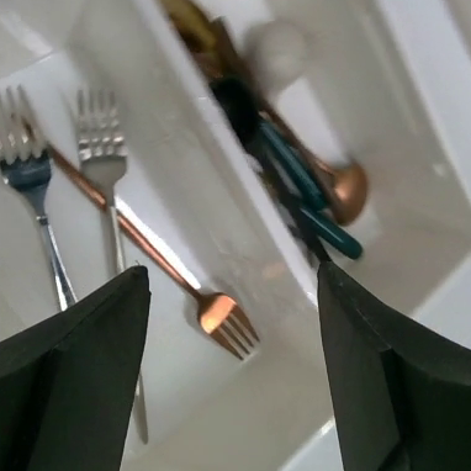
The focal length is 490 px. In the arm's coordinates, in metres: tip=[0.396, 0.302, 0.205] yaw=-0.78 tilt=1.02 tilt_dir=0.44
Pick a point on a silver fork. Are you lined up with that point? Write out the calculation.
Silver fork: at (21, 147)
Going straight down, the gripper lands at: (106, 259)
Offset right in the picture ≈ -0.050 m
Offset up in the picture ≈ 0.065 m
Picture right, in the arm's axes = (cos(yaw), sin(yaw)) = (cos(-0.78), sin(-0.78)) = (0.711, -0.703)
Picture up, in the arm's axes = (-sin(yaw), cos(yaw)) = (0.703, 0.711)
Move = offset right * picture right + offset up * picture up = -0.050 * (0.711, -0.703) + 0.065 * (0.703, 0.711) = (0.010, 0.081) m
Target = tip + move = (0.396, 0.302) + (0.010, 0.081) = (0.406, 0.383) m
Length of the move = sqrt(0.010^2 + 0.081^2) = 0.082 m
Lined up (within 0.02 m)? 0.082 >= 0.02, so no
